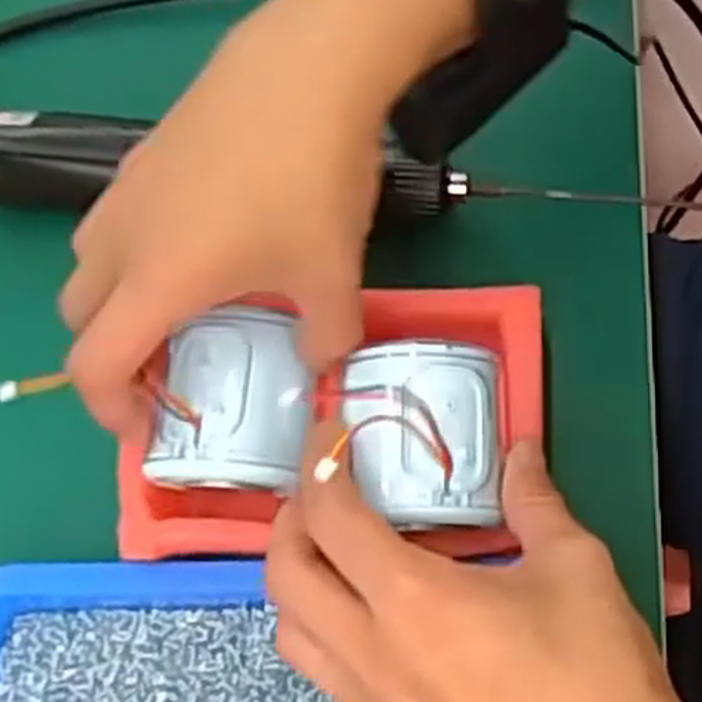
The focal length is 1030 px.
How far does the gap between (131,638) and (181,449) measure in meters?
0.09

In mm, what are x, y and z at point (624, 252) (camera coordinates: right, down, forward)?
(110, -39, 399)

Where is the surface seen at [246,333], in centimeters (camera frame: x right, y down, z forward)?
(-3.3, -0.6, 35.1)

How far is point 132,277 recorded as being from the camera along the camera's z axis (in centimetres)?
31.2

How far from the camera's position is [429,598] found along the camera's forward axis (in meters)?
0.28

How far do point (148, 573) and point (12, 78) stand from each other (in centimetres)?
23.0

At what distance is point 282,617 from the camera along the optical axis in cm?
30.9

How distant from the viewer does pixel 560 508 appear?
315 mm

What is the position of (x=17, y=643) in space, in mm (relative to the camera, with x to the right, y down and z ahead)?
(-115, 102, 389)

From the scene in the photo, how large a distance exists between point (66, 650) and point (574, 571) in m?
0.19

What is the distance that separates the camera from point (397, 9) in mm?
284

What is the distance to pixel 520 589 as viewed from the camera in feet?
0.93

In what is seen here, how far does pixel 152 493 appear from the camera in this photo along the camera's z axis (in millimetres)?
363

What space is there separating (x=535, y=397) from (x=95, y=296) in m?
0.14

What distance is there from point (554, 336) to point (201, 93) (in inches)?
6.24

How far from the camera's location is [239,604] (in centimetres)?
37.9

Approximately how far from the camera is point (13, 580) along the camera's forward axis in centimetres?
38.0

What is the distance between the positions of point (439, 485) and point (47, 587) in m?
0.15
